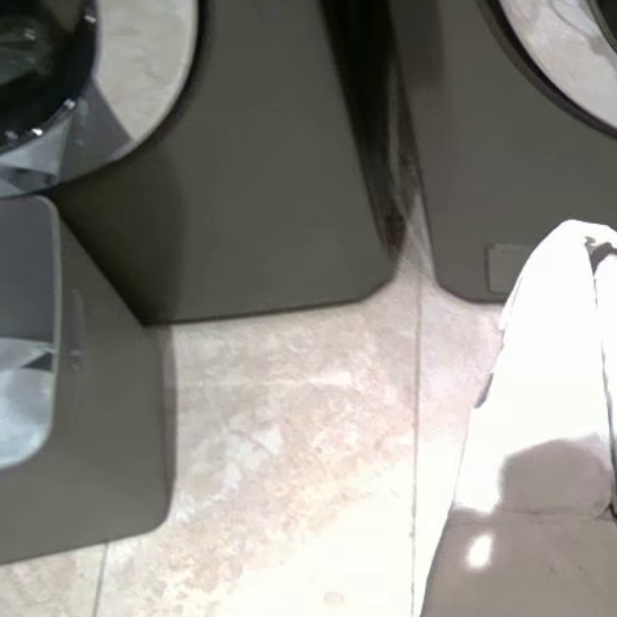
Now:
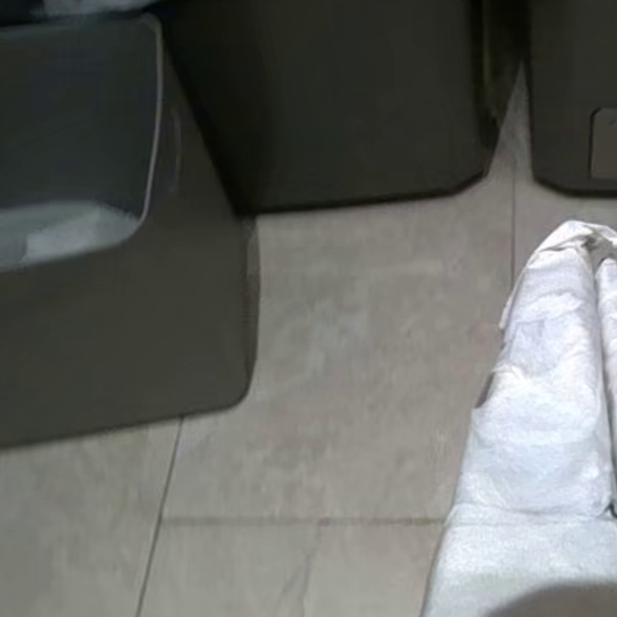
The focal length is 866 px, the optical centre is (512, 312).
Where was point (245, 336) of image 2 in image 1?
[163, 461]
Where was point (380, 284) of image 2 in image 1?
[293, 399]
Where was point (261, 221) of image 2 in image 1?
[175, 332]
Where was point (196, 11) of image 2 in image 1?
[94, 189]
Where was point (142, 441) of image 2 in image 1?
[70, 563]
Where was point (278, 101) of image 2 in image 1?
[182, 248]
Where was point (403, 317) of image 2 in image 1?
[314, 433]
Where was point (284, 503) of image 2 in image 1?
out of view
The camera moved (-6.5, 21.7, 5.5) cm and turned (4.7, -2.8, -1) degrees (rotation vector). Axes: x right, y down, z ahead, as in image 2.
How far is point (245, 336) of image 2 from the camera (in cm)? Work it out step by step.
Same point in image 1: (163, 461)
Lens distortion: small
Corrected for the turn = (163, 461) rotated by (-4.7, 2.8, 1) degrees = (203, 526)
Shift in y = 526 − 336 = 190 px
Pixels from centre = 526 − 312 = 214 px
Depth = (focal length × move down − pixels from centre × move ahead) / shift = (866 × 21.7 − 214 × 5.5) / 190 = (18792.2 − 1177) / 190 = 17615.2 / 190 = 92.7 cm
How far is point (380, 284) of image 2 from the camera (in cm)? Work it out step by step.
Same point in image 1: (293, 399)
Lens distortion: small
Corrected for the turn = (293, 399) rotated by (-4.7, 2.8, 1) degrees = (333, 467)
Shift in y = 467 − 284 = 183 px
Pixels from centre = 467 − 312 = 155 px
Depth = (focal length × move down − pixels from centre × move ahead) / shift = (866 × 21.7 − 155 × 5.5) / 183 = (18792.2 − 852.5) / 183 = 17939.7 / 183 = 98.0 cm
